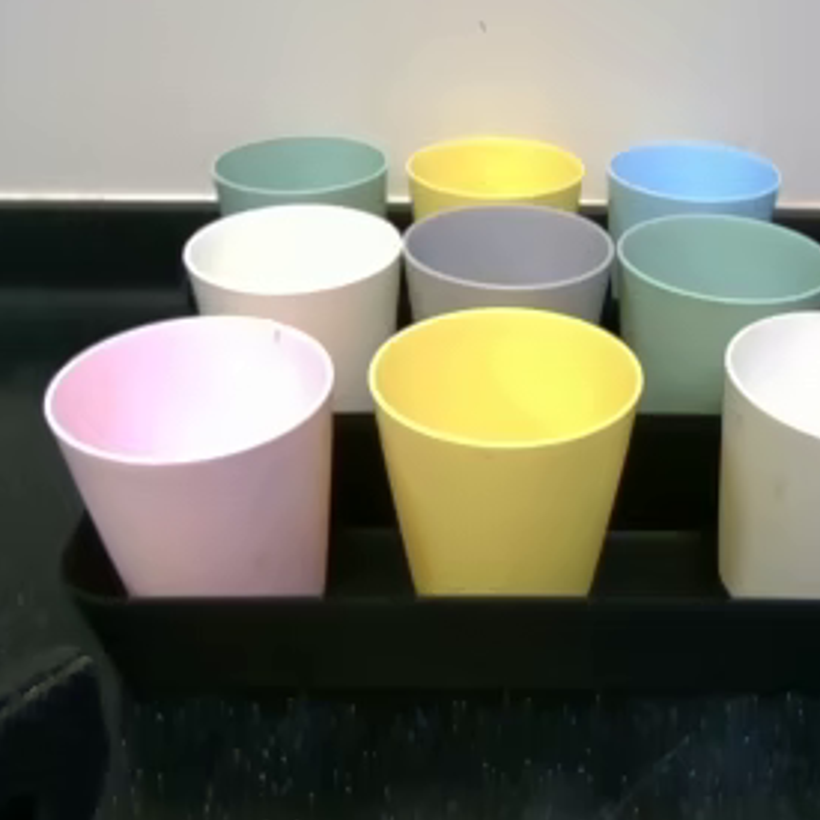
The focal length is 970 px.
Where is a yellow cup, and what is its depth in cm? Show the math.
Pixel: (505, 383)
Opposite edges: (505, 308), (505, 591)
Size in the image = 591 - 308 = 283 px
Physical size: about 8.9 cm
Depth = focal length * physical size / size in the image = 970 * 8.9 / 283 = 30.5 cm
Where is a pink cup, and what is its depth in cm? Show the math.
Pixel: (186, 407)
Opposite edges: (189, 320), (189, 594)
Size in the image = 594 - 320 = 274 px
Physical size: about 8.3 cm
Depth = focal length * physical size / size in the image = 970 * 8.3 / 274 = 29.4 cm
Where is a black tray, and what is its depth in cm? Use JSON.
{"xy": [657, 636], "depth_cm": 28.3}
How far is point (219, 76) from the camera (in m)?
0.483
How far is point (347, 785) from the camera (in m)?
0.267
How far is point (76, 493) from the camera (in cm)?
38.0
